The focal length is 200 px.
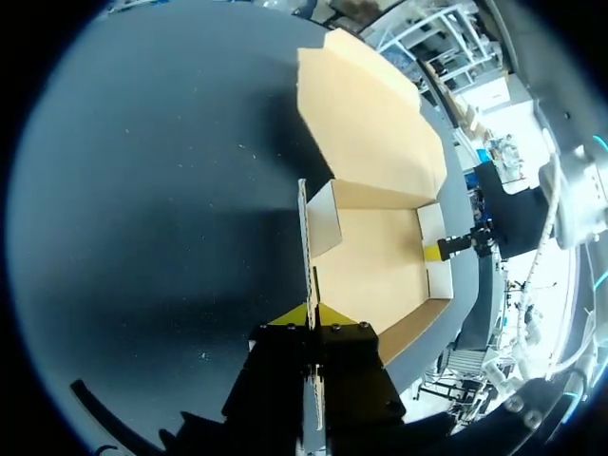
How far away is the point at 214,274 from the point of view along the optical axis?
119 mm

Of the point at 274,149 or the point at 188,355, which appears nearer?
the point at 188,355

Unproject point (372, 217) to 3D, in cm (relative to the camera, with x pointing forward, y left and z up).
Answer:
(20.7, -6.5, 1.9)

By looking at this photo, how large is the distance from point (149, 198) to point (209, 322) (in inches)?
3.69

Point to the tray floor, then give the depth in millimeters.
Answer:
[375, 257], 201 millimeters

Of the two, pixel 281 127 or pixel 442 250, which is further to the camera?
pixel 442 250

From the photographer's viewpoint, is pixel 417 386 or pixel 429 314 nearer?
pixel 429 314

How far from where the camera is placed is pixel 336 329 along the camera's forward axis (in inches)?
3.11

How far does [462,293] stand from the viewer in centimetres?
35.7

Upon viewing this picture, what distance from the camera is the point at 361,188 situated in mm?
156

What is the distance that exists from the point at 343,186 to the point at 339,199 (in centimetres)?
1.9

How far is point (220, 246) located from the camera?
12.4 centimetres

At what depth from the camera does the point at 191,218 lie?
0.115 meters

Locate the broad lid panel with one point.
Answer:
(366,124)

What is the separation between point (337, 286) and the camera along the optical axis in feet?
0.558

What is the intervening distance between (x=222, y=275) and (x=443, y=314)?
361 mm

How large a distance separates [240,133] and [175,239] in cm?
9.7

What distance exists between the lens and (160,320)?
9.3 cm

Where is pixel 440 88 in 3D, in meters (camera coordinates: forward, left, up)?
(0.894, -0.896, 1.025)
